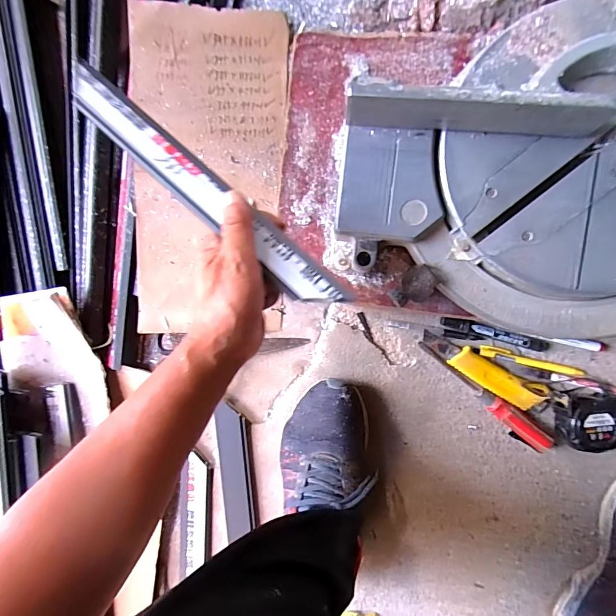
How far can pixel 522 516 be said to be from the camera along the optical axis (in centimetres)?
51.8

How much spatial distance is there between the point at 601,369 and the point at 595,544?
23.0cm

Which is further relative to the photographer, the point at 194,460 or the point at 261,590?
the point at 194,460

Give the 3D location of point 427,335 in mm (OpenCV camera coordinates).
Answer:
(154, 36, 500)

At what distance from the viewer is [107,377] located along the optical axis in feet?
1.706

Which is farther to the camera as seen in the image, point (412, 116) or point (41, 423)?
point (41, 423)

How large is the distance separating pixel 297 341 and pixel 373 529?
11.08 inches

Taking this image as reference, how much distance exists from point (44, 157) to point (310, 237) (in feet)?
1.221

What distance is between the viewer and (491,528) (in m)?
0.522

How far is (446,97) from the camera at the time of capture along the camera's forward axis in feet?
1.050

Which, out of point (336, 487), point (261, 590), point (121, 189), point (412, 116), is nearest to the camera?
point (261, 590)

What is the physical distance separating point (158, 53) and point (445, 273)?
1.379ft

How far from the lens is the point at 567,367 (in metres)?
0.491

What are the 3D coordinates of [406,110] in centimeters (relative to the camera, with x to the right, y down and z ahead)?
(9.7, -19.6, 38.2)

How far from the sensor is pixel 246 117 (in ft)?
1.592

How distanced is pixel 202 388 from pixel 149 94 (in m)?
0.370

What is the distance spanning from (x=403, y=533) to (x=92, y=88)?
64.1cm

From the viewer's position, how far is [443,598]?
53.7 cm

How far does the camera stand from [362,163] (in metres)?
0.395

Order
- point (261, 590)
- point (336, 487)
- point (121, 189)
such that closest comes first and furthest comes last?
point (261, 590), point (336, 487), point (121, 189)

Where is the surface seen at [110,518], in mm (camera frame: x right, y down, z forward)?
(-131, 140, 256)

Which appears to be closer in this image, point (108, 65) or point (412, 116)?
point (412, 116)

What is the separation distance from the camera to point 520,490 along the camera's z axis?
1.686 feet
